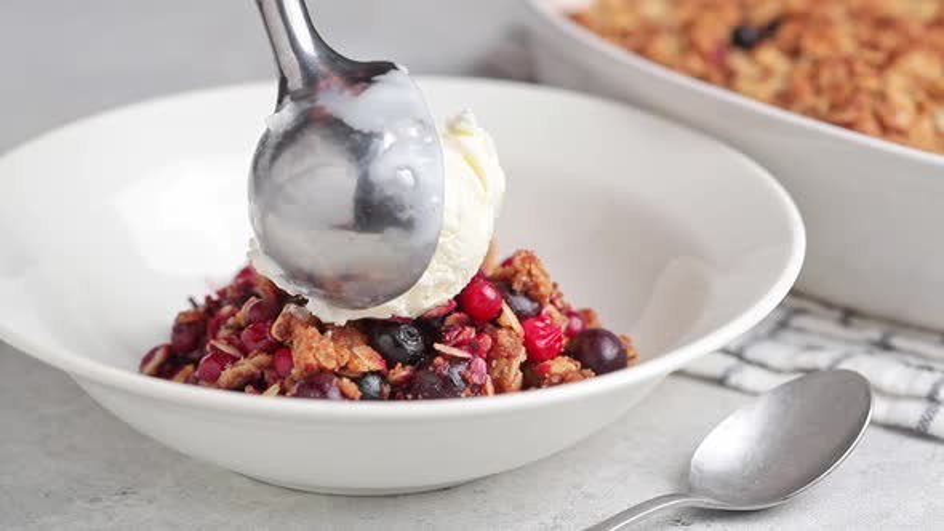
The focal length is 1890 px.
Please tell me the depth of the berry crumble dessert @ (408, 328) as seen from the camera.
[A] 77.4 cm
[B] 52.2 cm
[B] 52.2 cm
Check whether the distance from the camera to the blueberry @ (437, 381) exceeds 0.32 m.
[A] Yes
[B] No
[A] Yes
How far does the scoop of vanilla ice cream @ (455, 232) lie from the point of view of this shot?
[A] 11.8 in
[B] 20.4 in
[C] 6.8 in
[B] 20.4 in
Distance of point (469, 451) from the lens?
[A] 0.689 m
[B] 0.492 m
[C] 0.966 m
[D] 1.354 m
[B] 0.492 m
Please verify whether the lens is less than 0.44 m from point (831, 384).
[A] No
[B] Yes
[A] No
